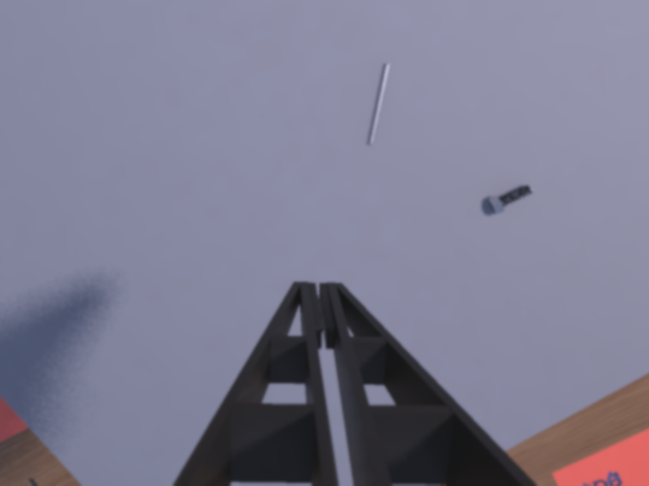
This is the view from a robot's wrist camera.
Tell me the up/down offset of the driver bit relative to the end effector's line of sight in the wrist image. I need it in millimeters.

up 19 mm

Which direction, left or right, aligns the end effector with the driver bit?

right

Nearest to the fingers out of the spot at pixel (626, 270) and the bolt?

the bolt

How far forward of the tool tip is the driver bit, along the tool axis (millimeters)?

approx. 188 mm

